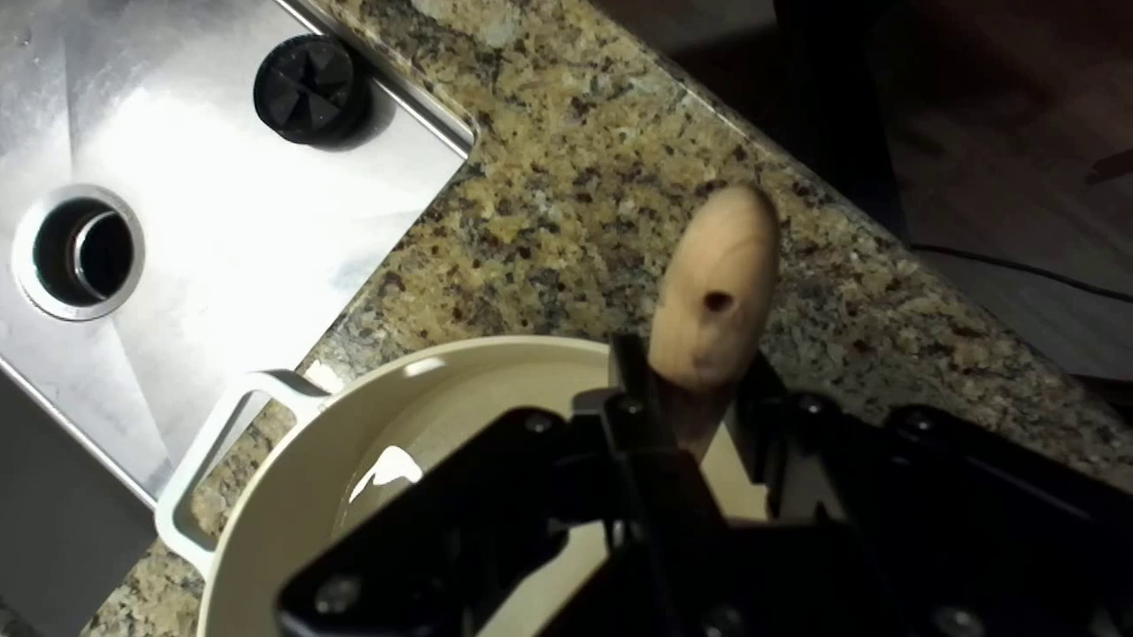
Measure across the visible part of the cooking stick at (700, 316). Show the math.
Physical span ≈ 2.3 cm
Opposite edges: (657, 302), (760, 336)
Apparent span = √((760 − 657)² + (336 − 302)²) = 108 px
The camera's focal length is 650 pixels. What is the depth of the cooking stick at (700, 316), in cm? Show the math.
Depth = focal length × physical span / apparent span = 650 × 2.3 / 108 = 13.8 cm
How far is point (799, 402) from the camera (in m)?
0.135
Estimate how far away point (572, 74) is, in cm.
33.8
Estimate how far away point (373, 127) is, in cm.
51.3
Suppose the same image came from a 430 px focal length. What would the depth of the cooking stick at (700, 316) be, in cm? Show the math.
Depth = focal length × physical span / apparent span = 430 × 2.3 / 108 = 9.2 cm
